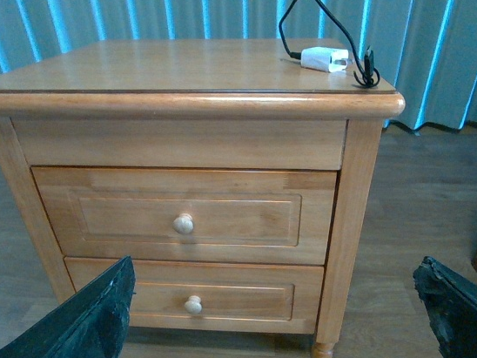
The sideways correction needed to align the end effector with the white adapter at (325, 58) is 9.0 cm right.
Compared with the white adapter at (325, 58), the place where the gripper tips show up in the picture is lower.
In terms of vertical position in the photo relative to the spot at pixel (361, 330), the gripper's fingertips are further up.
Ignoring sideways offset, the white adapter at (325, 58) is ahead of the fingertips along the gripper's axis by 35.4 cm.
